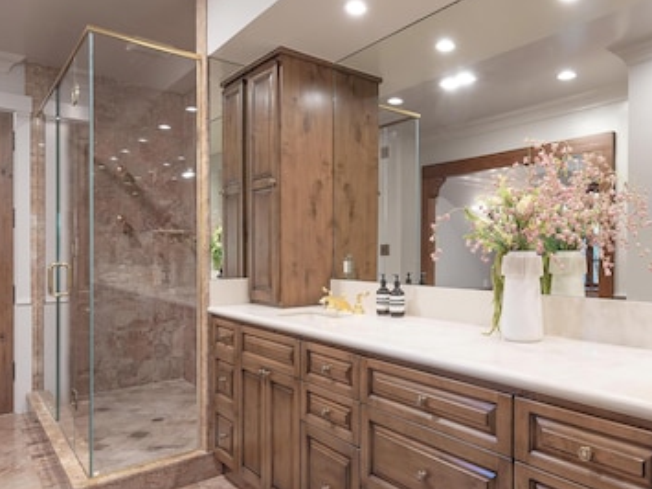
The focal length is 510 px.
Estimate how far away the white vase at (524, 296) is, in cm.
184.3
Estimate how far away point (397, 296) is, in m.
2.549
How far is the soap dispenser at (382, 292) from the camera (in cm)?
262.0
